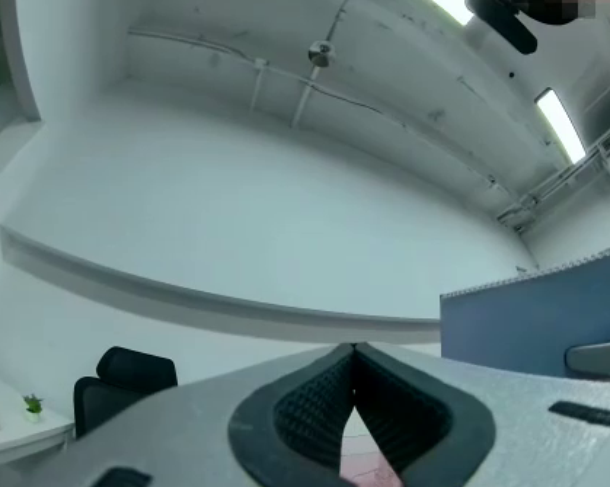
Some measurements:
### What distance is there between the surface at column 211, row 303 and the spot located at column 542, row 316 in m? Answer in JSON.
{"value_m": 1.29}

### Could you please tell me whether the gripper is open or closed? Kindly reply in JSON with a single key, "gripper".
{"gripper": "closed"}

### Find the distance between the spot located at column 542, row 316 and the camera. Use m. Answer in JSON.
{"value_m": 0.14}

### The surface at column 211, row 303 — depth in m? Answer in JSON.
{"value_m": 1.17}

### depth of the surface at column 262, row 106 relative to the surface at column 185, row 180, how much more
Use m. Answer in JSON.
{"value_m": 0.54}

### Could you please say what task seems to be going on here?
Unclear; no object is visibly being handled.

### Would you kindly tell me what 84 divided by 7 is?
84 divided by 7 is 12.

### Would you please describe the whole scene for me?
The view looks across a pale surface towards a large white wall, with pipes and bright rectangular lights on the ceiling above. Dark gripper fingers are in the foreground, and a blue-grey panel stands on the right. On the left there is a black chair, along with a small green plant on a white surface.

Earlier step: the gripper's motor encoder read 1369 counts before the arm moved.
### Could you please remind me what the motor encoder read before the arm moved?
The motor encoder read 1369 counts before the arm moved.

